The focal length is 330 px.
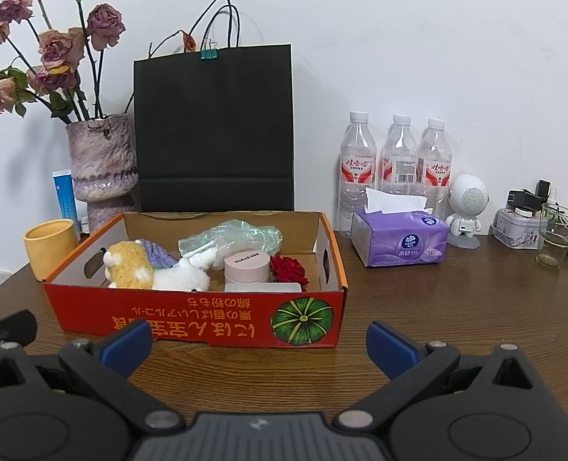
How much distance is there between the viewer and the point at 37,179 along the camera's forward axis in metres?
0.634

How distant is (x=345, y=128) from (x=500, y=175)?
35.3cm

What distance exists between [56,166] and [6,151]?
0.196 meters

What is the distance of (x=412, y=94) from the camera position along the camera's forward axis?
541 millimetres

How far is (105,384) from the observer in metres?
0.060

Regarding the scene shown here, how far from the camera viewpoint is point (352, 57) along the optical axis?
525 millimetres

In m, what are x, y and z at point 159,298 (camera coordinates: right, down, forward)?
(-0.119, 0.065, 0.294)

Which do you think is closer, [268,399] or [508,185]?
[268,399]

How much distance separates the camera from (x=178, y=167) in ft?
1.614

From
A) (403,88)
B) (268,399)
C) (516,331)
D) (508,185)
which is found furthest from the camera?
(508,185)

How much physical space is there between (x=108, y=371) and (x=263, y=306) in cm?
23.5

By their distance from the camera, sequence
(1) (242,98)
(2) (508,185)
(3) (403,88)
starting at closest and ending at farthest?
(1) (242,98)
(3) (403,88)
(2) (508,185)

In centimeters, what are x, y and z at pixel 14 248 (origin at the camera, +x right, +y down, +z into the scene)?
(-77.1, 4.4, 71.2)

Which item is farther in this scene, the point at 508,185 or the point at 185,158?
the point at 508,185

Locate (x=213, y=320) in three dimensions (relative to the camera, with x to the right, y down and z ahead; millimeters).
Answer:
(-68, 87, 304)

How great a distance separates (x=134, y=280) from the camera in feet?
1.090

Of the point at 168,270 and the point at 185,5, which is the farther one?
the point at 185,5

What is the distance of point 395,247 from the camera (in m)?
0.473

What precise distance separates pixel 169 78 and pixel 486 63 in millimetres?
588

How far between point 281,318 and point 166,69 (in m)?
0.402

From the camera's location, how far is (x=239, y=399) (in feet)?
0.846

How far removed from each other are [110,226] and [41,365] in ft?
1.460

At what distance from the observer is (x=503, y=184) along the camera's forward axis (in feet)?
1.925
